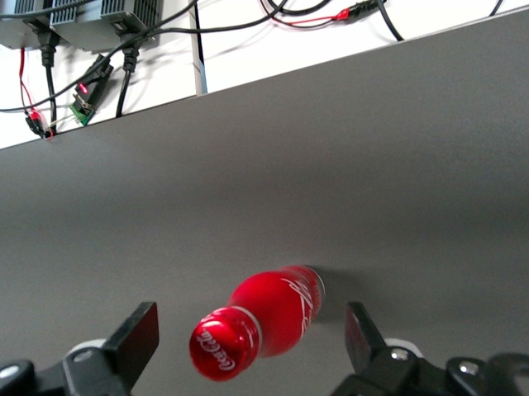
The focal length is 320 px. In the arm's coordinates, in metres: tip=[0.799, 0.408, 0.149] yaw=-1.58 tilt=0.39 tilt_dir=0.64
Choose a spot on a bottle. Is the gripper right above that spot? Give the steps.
Bottle: at (264, 320)
Spot straight below the gripper: (248, 307)
Gap right in the picture ≈ 0.007 m
Gap up in the picture ≈ -0.007 m
Picture right, in the arm's axes = (cos(yaw), sin(yaw)) = (cos(-1.58), sin(-1.58)) = (-0.009, -1.000)
Picture up, in the arm's axes = (-sin(yaw), cos(yaw)) = (1.000, -0.009)
Move = gap right · picture right + gap up · picture up = 0.007 · (-0.009, -1.000) + (-0.007) · (1.000, -0.009) = (-0.007, -0.007) m
Target = tip + move = (0.799, 0.408) + (-0.007, -0.007) = (0.792, 0.401) m
Distance to move = √((-0.007)² + (-0.007)²) = 0.010 m
Lined up (within 0.02 m)? 0.010 < 0.02, so yes
